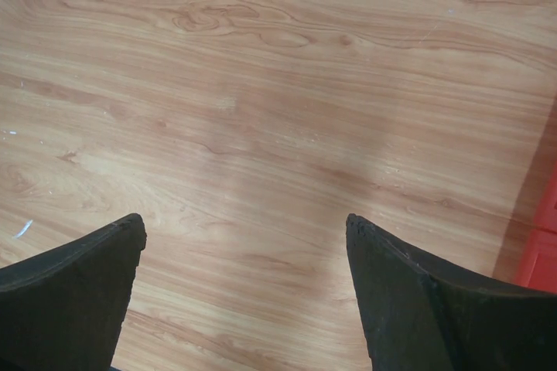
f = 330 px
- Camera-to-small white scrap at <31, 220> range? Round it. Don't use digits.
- thirty-six centimetres
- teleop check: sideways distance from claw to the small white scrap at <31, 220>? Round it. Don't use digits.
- left by twenty-four centimetres
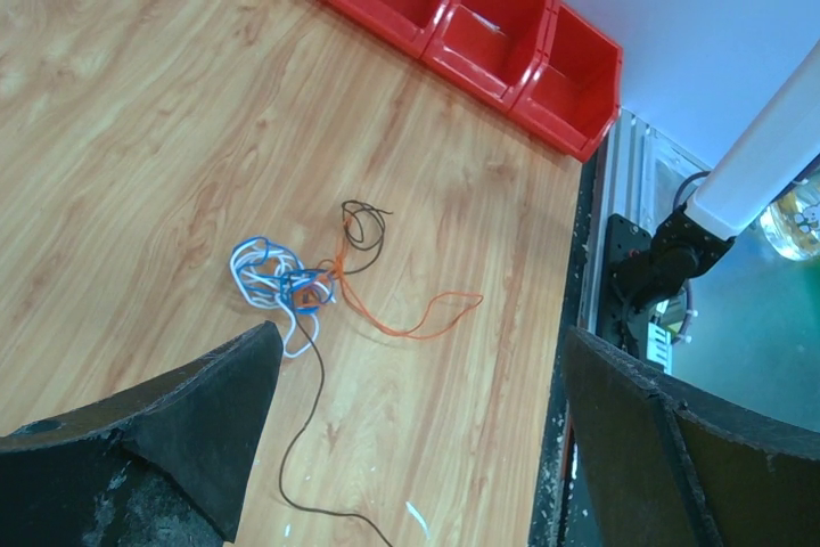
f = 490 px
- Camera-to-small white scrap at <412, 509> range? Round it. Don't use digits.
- forty-one centimetres
